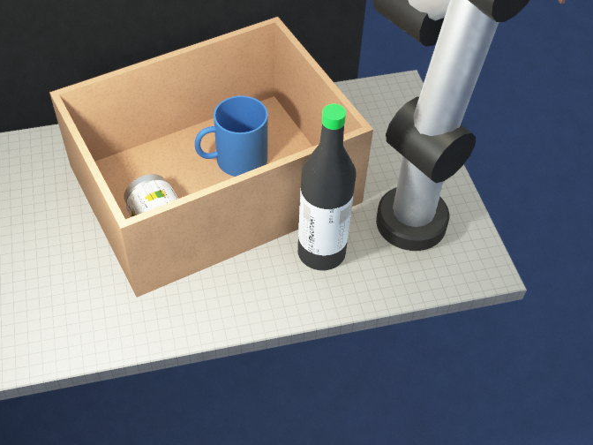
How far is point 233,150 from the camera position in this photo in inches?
51.71

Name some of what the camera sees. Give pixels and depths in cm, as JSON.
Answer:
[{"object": "bottle", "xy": [326, 196], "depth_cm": 111.4}, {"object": "mug", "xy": [237, 146], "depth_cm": 130.4}]

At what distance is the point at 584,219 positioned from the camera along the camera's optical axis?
212.5 cm

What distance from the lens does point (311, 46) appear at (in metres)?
1.884

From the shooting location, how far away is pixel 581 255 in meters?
2.052

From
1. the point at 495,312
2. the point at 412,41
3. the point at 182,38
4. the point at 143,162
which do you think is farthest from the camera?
the point at 412,41

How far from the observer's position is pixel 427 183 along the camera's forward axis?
1.186 meters

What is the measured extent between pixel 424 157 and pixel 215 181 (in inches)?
15.36

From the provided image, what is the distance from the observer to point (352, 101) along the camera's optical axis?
1488 mm

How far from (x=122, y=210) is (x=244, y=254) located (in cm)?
21.9

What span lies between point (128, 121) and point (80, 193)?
0.475ft

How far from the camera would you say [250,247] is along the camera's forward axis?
1.269 m

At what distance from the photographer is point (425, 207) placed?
123.3 centimetres

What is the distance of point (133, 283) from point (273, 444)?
683 mm

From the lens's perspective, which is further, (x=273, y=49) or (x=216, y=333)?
(x=273, y=49)

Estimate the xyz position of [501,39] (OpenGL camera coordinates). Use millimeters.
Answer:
(642, 574, -2566)

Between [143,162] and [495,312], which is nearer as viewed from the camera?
[143,162]

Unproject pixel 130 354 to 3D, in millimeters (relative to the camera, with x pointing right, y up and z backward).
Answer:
(-238, -189, -1153)
